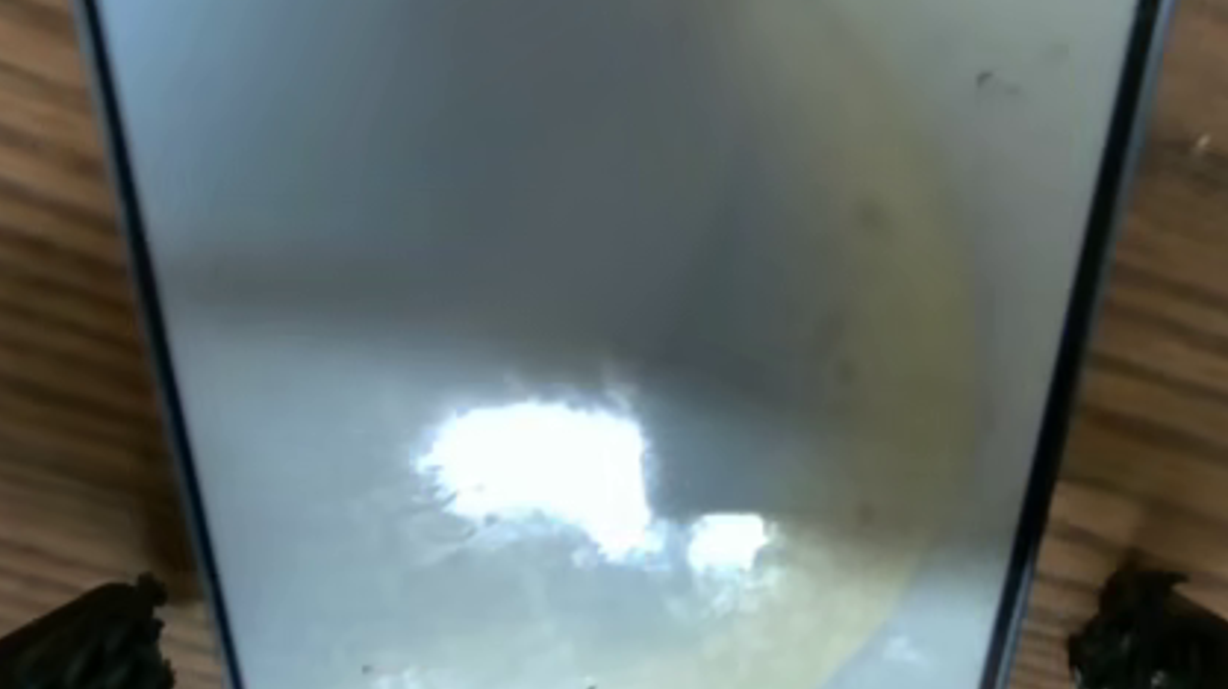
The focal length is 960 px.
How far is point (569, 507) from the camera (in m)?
0.090
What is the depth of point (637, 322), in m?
0.082
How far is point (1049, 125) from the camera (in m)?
0.074
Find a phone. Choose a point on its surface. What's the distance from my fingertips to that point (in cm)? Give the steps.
Where the fingertips would meet: pixel (590, 640), depth ≈ 9.5 cm
Phone: pixel (628, 66), depth ≈ 7.3 cm
Forward = object depth - fingertip depth = 7.3 - 9.5 = -2.2 cm
Right of the fingertips ≈ 0.3 cm
Down from the fingertips ≈ -5.2 cm
Distance = √(forward² + right² + down²) = √((-2.2)² + 0.3² + (-5.2)²) = 5.7 cm
